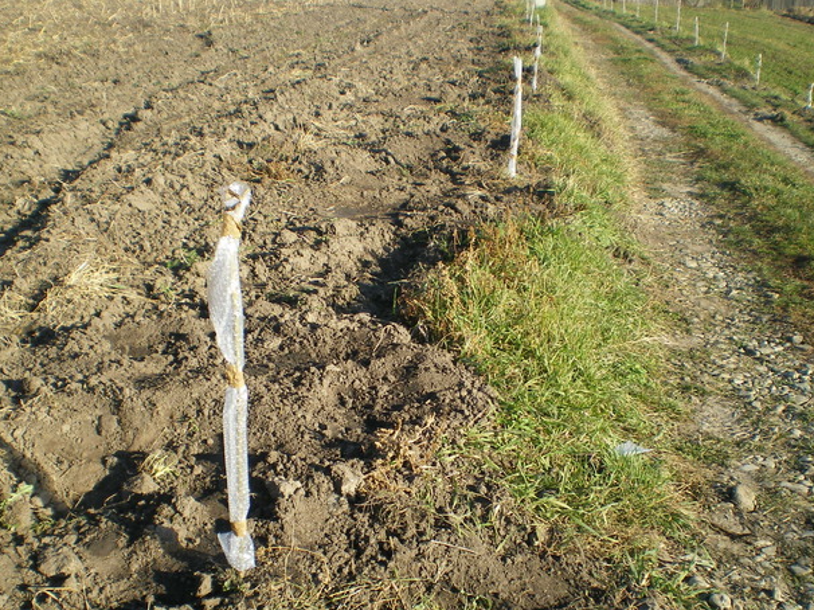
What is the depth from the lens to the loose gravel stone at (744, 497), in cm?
393.6
